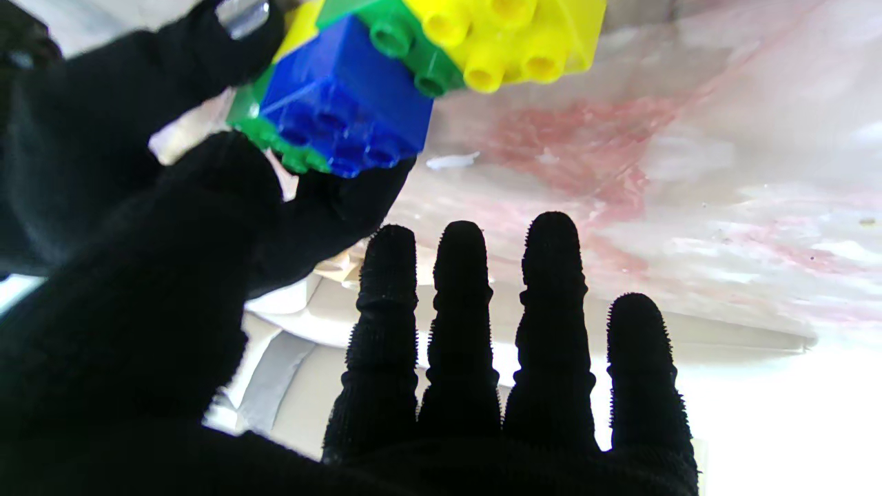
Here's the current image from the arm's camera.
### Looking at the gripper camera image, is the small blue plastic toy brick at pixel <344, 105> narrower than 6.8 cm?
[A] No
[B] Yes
B

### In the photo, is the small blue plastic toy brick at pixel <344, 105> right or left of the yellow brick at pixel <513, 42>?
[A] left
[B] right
A

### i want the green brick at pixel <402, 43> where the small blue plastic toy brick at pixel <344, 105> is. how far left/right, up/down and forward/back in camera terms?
Left 1.3 cm, down 1.5 cm and back 0.0 cm.

